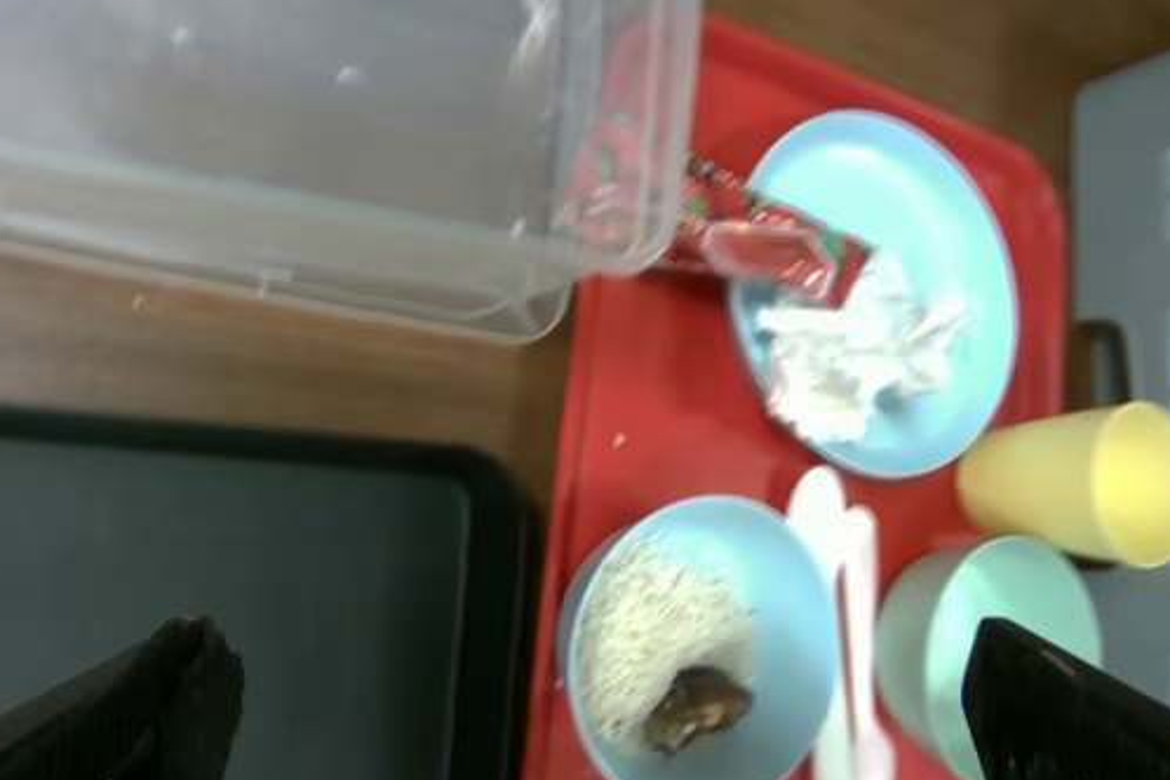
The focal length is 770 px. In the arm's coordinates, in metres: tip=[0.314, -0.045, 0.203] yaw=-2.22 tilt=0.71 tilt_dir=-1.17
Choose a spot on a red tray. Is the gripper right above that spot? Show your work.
Red tray: at (673, 435)
Spot straight below the gripper: (380, 548)
Offset right in the picture ≈ 0.125 m
Offset up in the picture ≈ 0.049 m
Picture right, in the arm's axes = (cos(yaw), sin(yaw)) = (cos(-2.22), sin(-2.22)) = (-0.605, -0.797)
Picture up, in the arm's axes = (-sin(yaw), cos(yaw)) = (0.797, -0.605)
Move = offset right * picture right + offset up * picture up = 0.125 * (-0.605, -0.797) + 0.049 * (0.797, -0.605) = (-0.037, -0.129) m
New position = tip + move = (0.314, -0.045) + (-0.037, -0.129) = (0.277, -0.174) m
Distance to move = sqrt((-0.037)^2 + (-0.129)^2) = 0.134 m
Lined up (within 0.02 m)? 0.134 >= 0.02, so no
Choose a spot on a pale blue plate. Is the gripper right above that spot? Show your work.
Pale blue plate: at (854, 170)
Spot straight below the gripper: (380, 548)
Offset right in the picture ≈ 0.229 m
Offset up in the picture ≈ 0.191 m
Picture right, in the arm's axes = (cos(yaw), sin(yaw)) = (cos(-2.22), sin(-2.22)) = (-0.605, -0.797)
Picture up, in the arm's axes = (-sin(yaw), cos(yaw)) = (0.797, -0.605)
Move = offset right * picture right + offset up * picture up = 0.229 * (-0.605, -0.797) + 0.191 * (0.797, -0.605) = (0.014, -0.298) m
New position = tip + move = (0.314, -0.045) + (0.014, -0.298) = (0.328, -0.343) m
Distance to move = sqrt(0.014^2 + (-0.298)^2) = 0.298 m
Lined up (within 0.02 m)? 0.298 >= 0.02, so no
